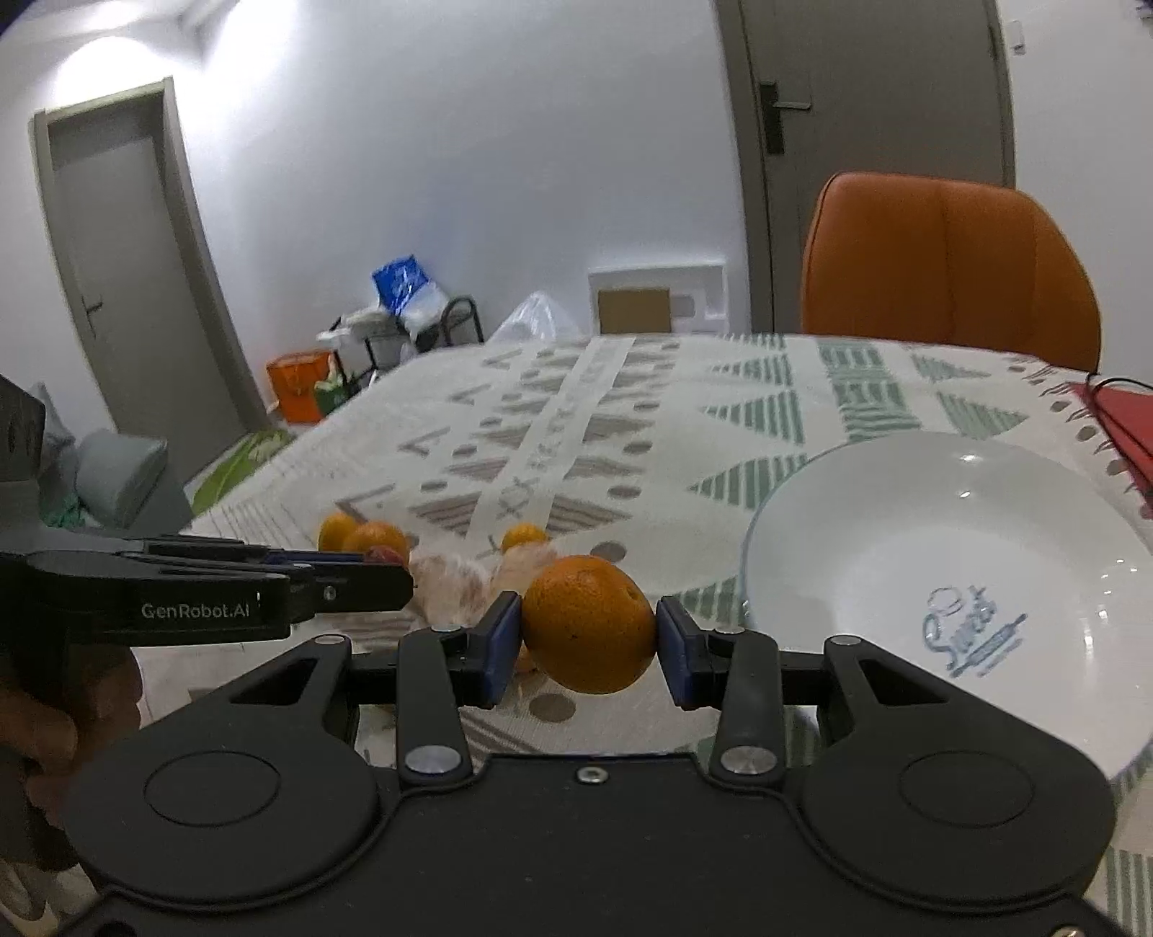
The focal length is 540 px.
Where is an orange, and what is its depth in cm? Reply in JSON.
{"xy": [586, 619], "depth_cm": 12.1}
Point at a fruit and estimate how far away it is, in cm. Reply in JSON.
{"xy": [518, 535], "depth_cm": 26.6}
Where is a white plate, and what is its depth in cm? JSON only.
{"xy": [986, 554], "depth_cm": 21.0}
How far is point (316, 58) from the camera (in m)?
1.442
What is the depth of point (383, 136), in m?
1.607
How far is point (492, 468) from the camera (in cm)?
35.2
